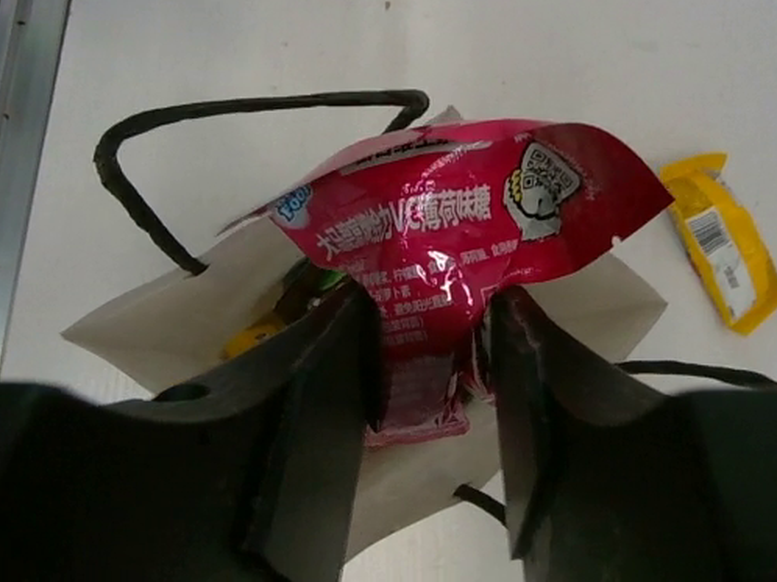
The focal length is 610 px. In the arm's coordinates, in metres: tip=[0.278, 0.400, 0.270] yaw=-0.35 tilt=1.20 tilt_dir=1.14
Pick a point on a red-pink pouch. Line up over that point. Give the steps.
Red-pink pouch: pixel (453, 223)
Going straight down, the gripper lands at: (434, 284)
Error right in the image ≈ -0.001 m
Error up in the image ≈ 0.008 m
Image right, in the arm's axes = (cos(yaw), sin(yaw)) = (cos(-0.35), sin(-0.35)) = (0.939, -0.343)
Image up, in the arm's axes = (-sin(yaw), cos(yaw)) = (0.343, 0.939)
Move = error right × image right + error up × image up = -0.001 × (0.939, -0.343) + 0.008 × (0.343, 0.939) = (0.002, 0.008) m
Target = tip + move = (0.278, 0.400) + (0.002, 0.008) = (0.280, 0.408) m
Distance to move = √(0.002² + 0.008²) = 0.008 m
Lined up already (within 0.02 m)? 0.008 < 0.02, so yes
